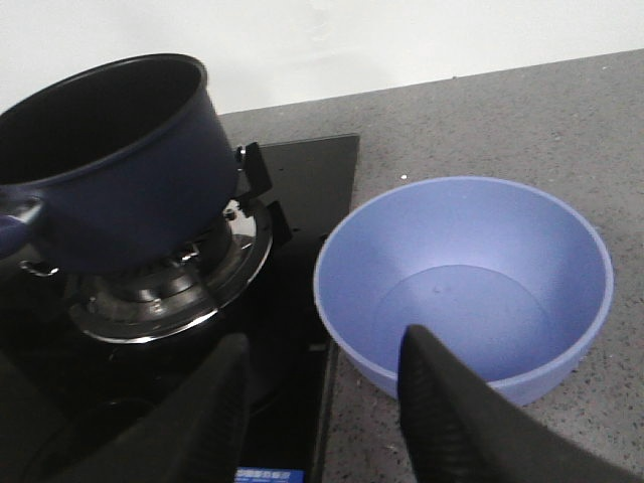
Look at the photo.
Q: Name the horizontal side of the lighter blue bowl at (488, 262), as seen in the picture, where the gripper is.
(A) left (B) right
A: A
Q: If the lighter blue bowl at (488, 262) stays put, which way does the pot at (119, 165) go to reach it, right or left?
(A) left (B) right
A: B
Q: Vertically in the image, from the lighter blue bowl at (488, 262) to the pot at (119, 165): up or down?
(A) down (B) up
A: B
